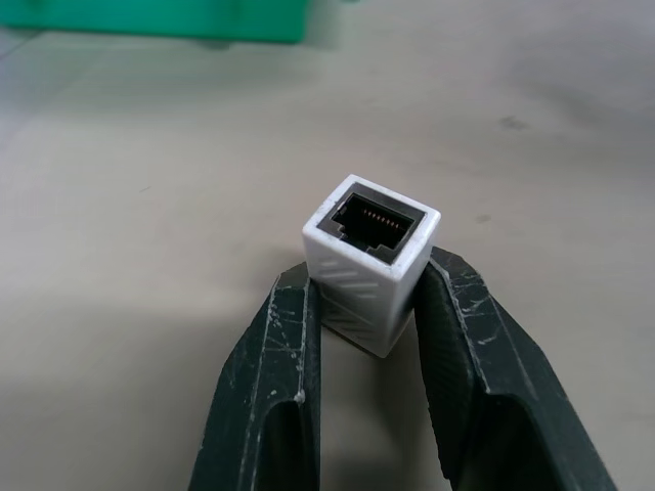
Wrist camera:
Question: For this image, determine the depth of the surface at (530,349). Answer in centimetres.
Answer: 6.2 centimetres

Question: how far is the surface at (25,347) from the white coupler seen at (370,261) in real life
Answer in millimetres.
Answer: 79 millimetres

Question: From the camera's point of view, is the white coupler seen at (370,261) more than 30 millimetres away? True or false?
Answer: True

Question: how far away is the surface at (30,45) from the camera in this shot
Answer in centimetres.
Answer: 17.1 centimetres

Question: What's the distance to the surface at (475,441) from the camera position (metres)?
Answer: 0.062 metres

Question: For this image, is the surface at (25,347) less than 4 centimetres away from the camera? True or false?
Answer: False

